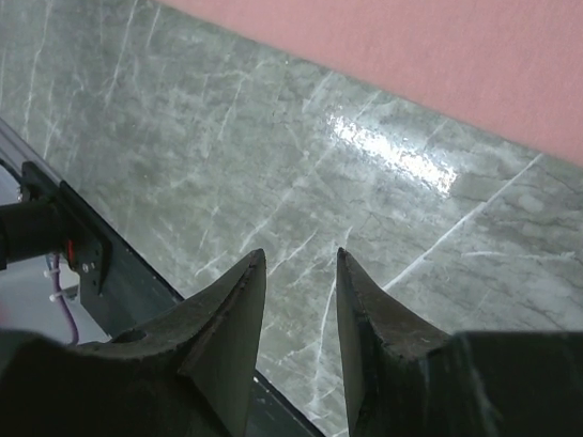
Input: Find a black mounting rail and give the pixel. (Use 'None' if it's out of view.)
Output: column 137, row 283
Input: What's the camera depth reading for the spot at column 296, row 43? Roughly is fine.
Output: 23 cm.
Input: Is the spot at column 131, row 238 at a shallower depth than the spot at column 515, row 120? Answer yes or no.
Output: No.
